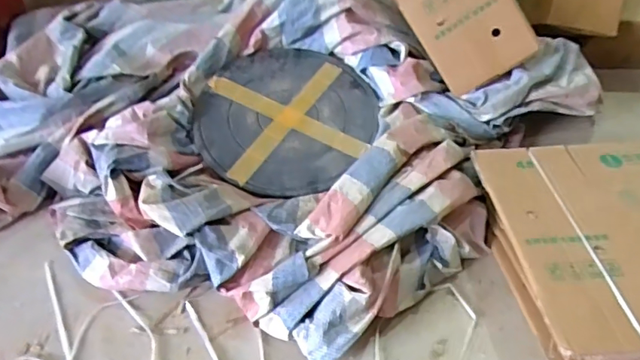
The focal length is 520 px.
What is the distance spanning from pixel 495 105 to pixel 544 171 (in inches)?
7.29

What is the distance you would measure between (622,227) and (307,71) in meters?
0.67

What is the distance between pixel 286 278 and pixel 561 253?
1.474ft

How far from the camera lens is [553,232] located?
0.87 meters

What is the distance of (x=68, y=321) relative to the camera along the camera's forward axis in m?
0.87

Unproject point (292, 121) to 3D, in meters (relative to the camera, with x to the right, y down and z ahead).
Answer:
(-0.056, -0.120, 1.077)

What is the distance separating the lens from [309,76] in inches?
44.24

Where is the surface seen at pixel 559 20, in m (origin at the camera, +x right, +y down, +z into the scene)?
(0.551, -0.367, 1.208)

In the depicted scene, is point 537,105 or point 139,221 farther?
point 537,105

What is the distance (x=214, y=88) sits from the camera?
1.07 meters

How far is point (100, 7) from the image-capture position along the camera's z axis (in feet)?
3.96

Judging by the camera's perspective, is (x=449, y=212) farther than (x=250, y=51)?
No

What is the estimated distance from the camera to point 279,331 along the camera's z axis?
2.823ft

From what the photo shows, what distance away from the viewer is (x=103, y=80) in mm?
1105

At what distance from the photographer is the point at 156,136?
1.01 m

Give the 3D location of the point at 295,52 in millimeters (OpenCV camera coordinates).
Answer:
(-54, -279, 1146)

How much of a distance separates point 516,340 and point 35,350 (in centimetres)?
85.3

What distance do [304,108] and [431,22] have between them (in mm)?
305

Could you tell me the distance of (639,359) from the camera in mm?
746

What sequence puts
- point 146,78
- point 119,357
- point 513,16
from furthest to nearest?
point 146,78 → point 513,16 → point 119,357

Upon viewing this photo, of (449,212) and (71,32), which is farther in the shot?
(71,32)

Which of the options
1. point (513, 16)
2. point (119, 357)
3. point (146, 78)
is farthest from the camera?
point (146, 78)

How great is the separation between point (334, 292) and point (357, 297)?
1.52 inches
